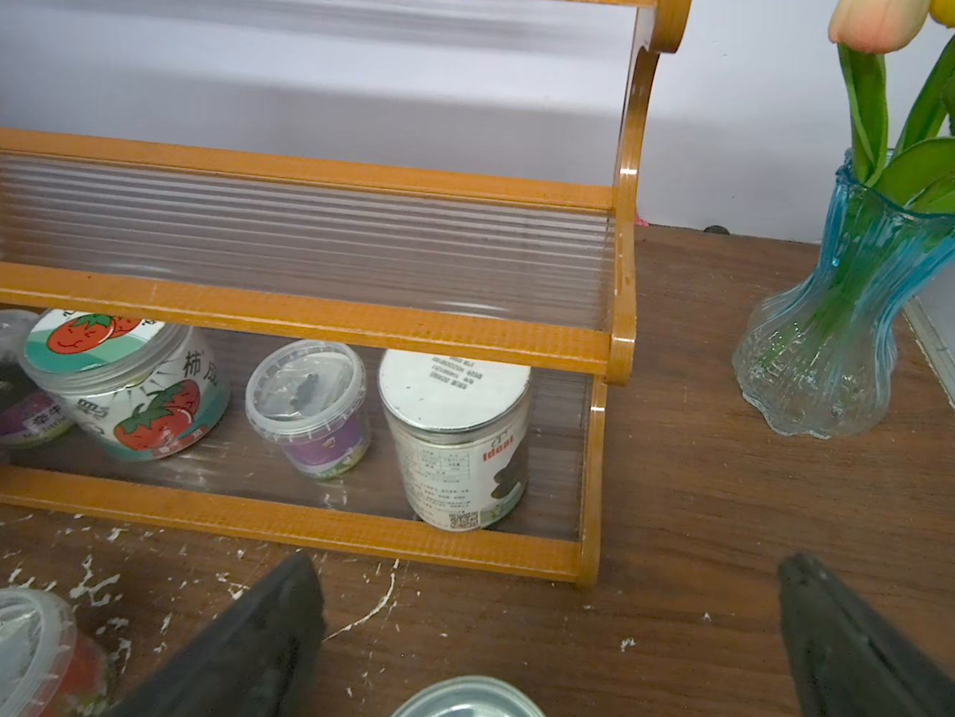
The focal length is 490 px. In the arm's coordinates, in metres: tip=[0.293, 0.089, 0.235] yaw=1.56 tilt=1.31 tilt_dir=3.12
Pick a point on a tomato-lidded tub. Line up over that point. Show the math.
Tomato-lidded tub: at (134, 377)
Spot straight below the gripper: (533, 716)
Error right in the picture: about -0.247 m
Error up in the picture: about 0.154 m
Picture right, in the arm's axes = (cos(yaw), sin(yaw)) = (cos(1.56), sin(1.56)) = (0.011, 1.000)
Picture up, in the arm's axes = (-sin(yaw), cos(yaw)) = (-1.000, 0.011)
Move = error right * picture right + error up * picture up = -0.247 * (0.011, 1.000) + 0.154 * (-1.000, 0.011) = (-0.157, -0.245) m
Target = tip + move = (0.293, 0.089) + (-0.157, -0.245) = (0.136, -0.156) m
Length of the move = sqrt((-0.157)^2 + (-0.245)^2) = 0.291 m
Lined up already (within 0.02 m)? 0.291 >= 0.02, so no
